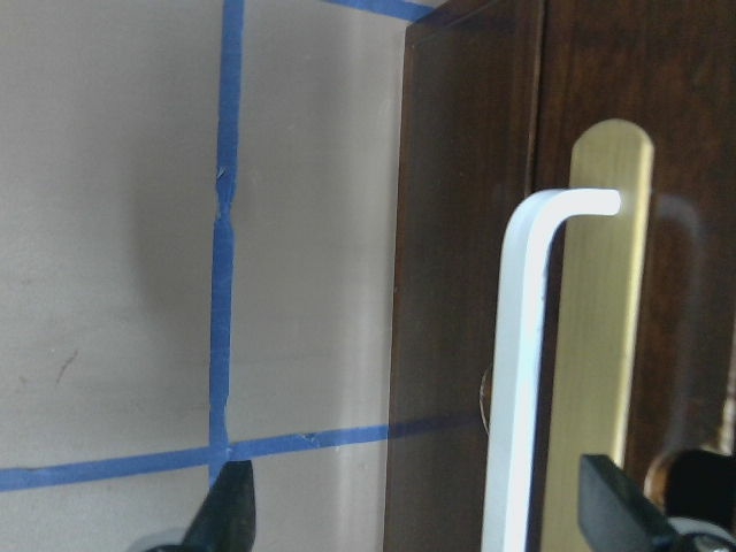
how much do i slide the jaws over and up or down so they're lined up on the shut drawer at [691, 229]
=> 0.076m right, 0.072m up
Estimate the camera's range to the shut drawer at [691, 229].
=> ~0.147m
